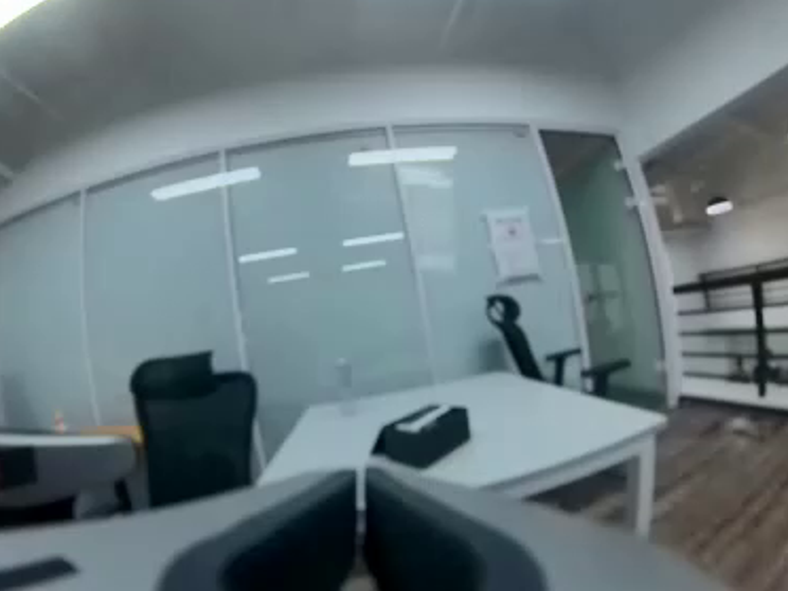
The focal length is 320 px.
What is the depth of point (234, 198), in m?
1.85
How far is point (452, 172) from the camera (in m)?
1.93
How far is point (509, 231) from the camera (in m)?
1.91
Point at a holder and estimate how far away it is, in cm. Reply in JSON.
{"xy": [422, 431], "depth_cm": 69.8}
